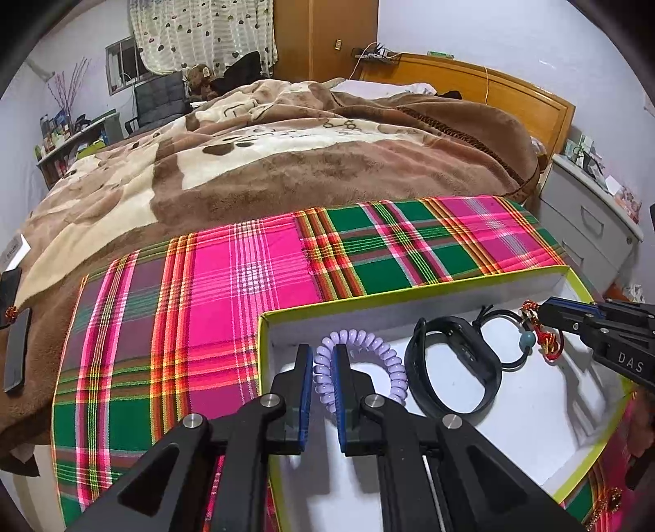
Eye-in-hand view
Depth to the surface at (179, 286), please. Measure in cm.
18 cm
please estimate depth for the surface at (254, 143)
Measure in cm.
51 cm
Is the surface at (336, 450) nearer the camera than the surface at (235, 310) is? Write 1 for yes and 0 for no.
1
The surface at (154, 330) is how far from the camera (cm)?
15 cm
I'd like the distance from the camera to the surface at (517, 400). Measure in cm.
12 cm
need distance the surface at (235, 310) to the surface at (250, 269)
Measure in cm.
4 cm
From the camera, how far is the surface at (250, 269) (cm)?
19 cm
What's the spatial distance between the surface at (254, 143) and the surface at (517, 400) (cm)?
64 cm
